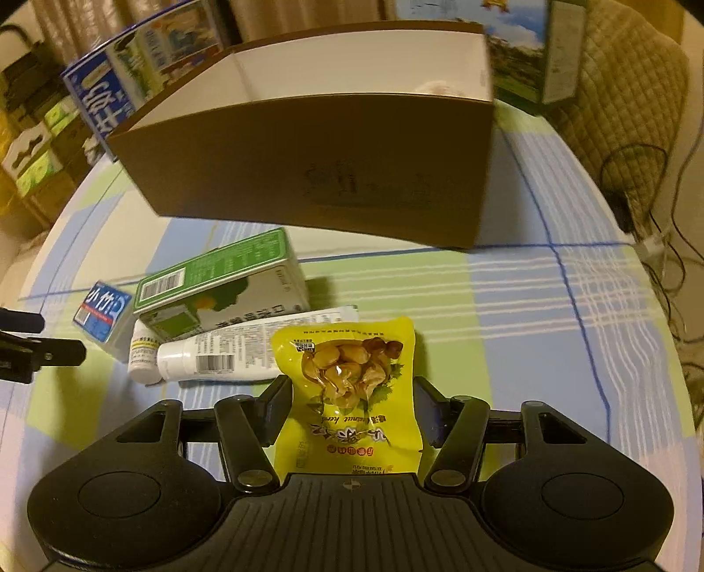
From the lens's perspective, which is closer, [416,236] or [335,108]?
[335,108]

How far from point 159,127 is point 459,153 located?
223mm

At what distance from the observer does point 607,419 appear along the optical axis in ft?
0.483

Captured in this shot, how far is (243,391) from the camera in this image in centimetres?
20.2

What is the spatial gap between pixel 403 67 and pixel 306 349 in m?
0.357

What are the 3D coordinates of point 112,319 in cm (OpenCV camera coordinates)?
(-19.6, 1.2, 21.8)

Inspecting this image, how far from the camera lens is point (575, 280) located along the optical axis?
0.203 m

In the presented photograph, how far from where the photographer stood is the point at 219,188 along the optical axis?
0.254 meters

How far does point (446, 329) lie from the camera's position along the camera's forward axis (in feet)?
0.666

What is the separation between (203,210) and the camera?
290 millimetres

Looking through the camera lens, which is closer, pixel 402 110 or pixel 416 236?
pixel 402 110

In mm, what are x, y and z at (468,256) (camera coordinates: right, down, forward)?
(86, -35, 230)

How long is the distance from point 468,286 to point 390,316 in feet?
0.191

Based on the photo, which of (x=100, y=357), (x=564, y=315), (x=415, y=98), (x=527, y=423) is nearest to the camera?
(x=527, y=423)

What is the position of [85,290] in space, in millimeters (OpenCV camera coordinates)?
(-309, -17, 289)

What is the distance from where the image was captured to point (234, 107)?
17.3 centimetres

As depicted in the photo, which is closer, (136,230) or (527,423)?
(527,423)

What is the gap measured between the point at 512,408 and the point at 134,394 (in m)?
0.268

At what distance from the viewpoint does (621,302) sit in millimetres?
185

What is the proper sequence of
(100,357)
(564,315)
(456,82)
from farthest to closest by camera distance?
(456,82) > (100,357) > (564,315)

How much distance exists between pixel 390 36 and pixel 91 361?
0.468m

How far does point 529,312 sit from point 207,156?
262 mm

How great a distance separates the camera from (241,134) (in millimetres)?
194
